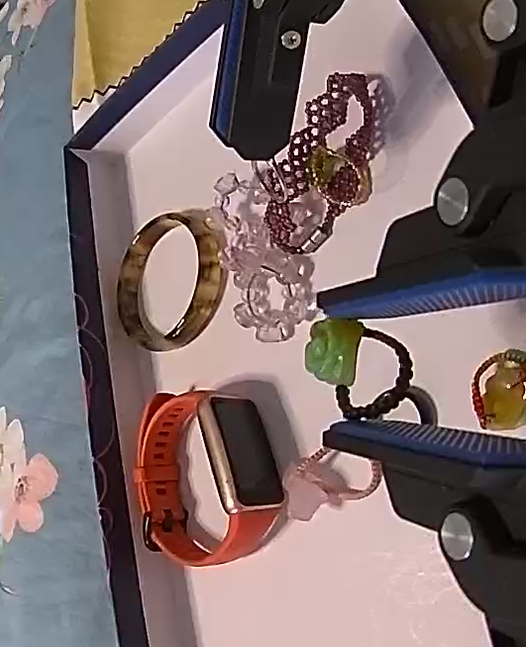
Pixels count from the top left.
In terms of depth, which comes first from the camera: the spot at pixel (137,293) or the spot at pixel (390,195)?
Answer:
the spot at pixel (390,195)
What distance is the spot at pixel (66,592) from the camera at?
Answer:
15.4 in
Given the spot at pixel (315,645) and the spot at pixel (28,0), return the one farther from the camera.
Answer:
the spot at pixel (28,0)
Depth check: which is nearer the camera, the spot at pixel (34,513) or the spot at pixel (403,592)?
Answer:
the spot at pixel (403,592)
